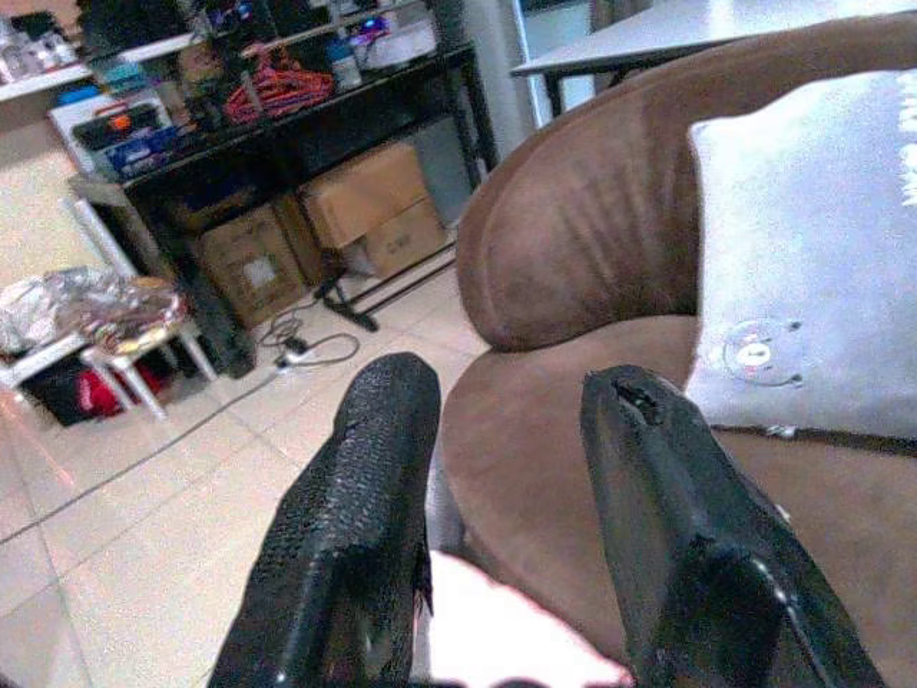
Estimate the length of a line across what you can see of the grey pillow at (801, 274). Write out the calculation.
Actual size ≈ 40.8 cm
Edges: (801, 88), (801, 426)
Size in the image = 426 - 88 = 338 px
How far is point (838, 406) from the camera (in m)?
0.61
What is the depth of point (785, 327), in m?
0.62
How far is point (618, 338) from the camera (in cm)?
95.0
